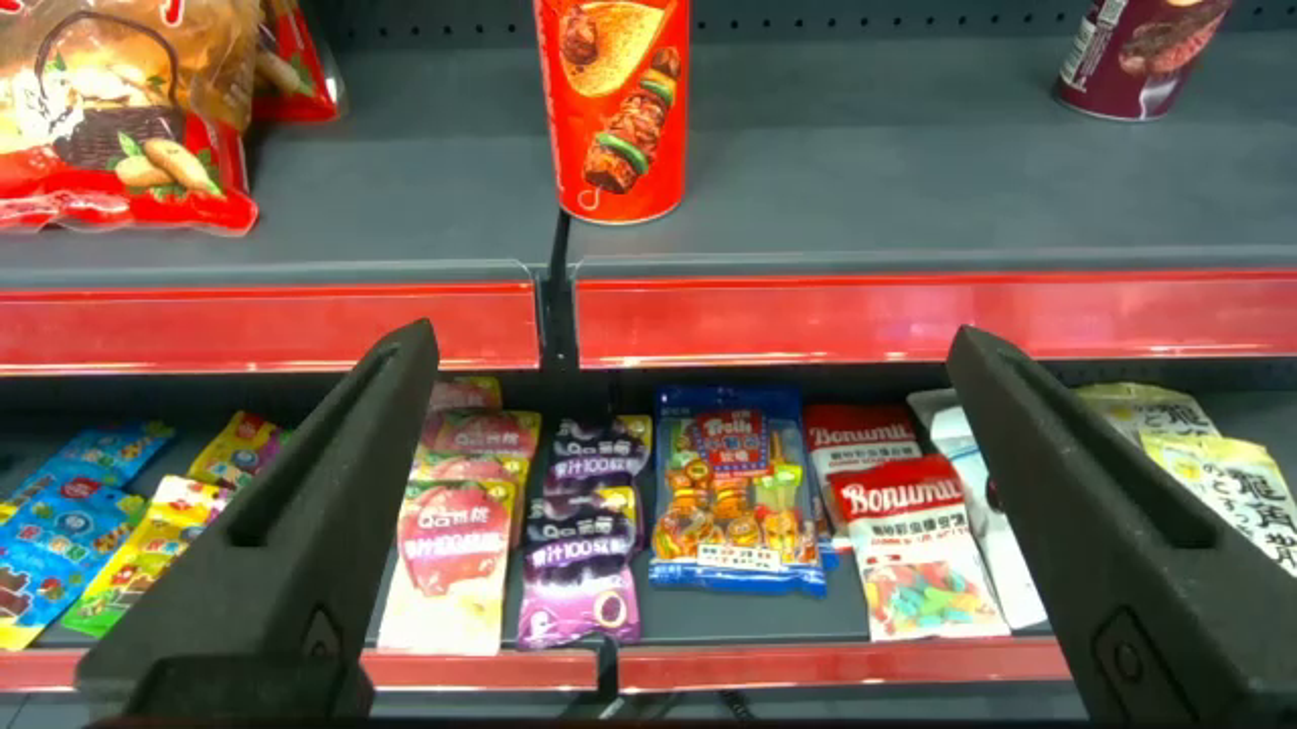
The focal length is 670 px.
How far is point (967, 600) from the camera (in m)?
0.599
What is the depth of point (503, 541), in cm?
62.3
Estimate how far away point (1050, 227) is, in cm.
31.3
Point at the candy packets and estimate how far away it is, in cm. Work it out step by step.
Pixel: (740, 497)
Edge pixels: (659, 484), (817, 493)
Span in pixels = sqrt((817 - 659)^2 + (493 - 484)^2) = 158 px
Physical span ≈ 15.6 cm
Distance = focal length * physical span / span in pixels = 670 * 15.6 / 158 = 66.2 cm
